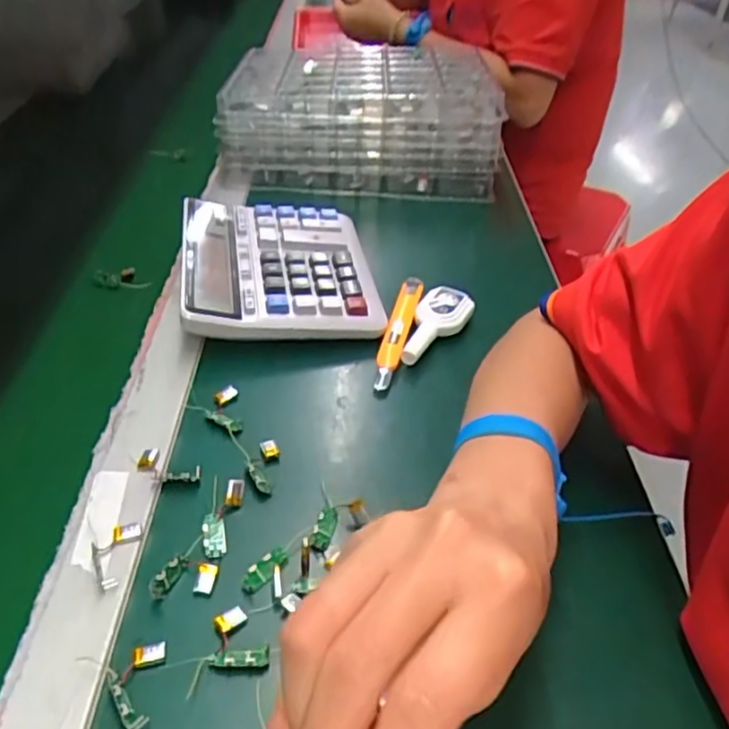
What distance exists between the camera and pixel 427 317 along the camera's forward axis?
52.0 centimetres

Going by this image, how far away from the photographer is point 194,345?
1.599 feet

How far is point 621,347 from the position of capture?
35.0 cm

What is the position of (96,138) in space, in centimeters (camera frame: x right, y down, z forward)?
(-39.2, -33.1, 97.9)

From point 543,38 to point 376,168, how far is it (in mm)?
356

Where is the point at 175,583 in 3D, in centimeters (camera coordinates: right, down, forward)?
(-10.1, 11.7, 35.8)

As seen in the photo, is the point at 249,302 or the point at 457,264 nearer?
the point at 249,302

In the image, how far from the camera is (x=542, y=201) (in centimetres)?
106.7

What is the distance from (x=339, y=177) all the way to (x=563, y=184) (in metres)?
0.503

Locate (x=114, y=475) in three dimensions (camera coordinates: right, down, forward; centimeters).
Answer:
(-15.2, 6.8, 40.7)

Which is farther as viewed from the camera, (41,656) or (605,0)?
(605,0)

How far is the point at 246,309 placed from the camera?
494mm

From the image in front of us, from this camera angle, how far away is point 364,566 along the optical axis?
0.651ft

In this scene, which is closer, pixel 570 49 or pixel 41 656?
pixel 41 656

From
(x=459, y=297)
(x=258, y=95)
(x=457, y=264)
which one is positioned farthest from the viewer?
(x=457, y=264)

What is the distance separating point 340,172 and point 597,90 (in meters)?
0.505

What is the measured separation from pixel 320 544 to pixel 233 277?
24.3 cm

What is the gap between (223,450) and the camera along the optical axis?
43.4cm

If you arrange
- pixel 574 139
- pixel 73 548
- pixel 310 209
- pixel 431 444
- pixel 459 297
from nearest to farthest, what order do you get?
pixel 73 548 < pixel 431 444 < pixel 459 297 < pixel 310 209 < pixel 574 139

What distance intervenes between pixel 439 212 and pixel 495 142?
0.093m

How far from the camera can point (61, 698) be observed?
0.308 metres

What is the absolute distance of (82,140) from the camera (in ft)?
3.112

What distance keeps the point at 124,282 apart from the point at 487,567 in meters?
0.487
